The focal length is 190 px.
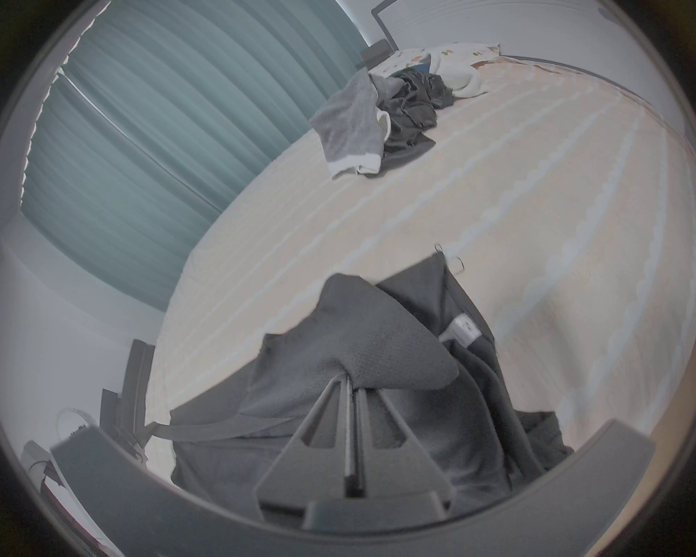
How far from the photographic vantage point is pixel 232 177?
3.956 ft

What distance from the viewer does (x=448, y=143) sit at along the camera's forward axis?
22.8 cm

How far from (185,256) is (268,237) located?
1.774 meters

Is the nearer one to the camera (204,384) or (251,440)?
(251,440)

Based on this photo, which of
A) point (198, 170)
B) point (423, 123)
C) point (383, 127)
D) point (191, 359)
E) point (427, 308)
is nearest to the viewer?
point (427, 308)

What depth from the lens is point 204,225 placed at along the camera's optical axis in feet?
4.490

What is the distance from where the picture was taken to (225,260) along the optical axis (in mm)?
500

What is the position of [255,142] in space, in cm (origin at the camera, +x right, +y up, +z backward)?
(-67.1, 98.9, -109.5)

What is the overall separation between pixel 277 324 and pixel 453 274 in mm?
213

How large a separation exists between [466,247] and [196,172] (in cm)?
173.1

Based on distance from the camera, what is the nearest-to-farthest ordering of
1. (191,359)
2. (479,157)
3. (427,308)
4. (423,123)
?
(427,308)
(479,157)
(423,123)
(191,359)

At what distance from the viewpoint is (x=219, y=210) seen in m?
1.333

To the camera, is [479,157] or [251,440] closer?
[251,440]

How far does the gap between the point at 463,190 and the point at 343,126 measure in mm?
260

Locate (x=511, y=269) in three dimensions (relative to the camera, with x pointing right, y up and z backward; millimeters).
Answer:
(130, 8, -120)

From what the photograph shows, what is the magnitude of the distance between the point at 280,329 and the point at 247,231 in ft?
1.350

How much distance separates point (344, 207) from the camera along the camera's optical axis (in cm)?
28.1

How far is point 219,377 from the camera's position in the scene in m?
0.256

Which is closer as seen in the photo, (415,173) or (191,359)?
(415,173)

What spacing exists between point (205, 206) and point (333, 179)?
1.517 meters

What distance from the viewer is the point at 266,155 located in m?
1.193

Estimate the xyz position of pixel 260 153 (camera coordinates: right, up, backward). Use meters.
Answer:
(-0.650, 0.938, -1.166)

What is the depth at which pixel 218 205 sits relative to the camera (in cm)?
130.9
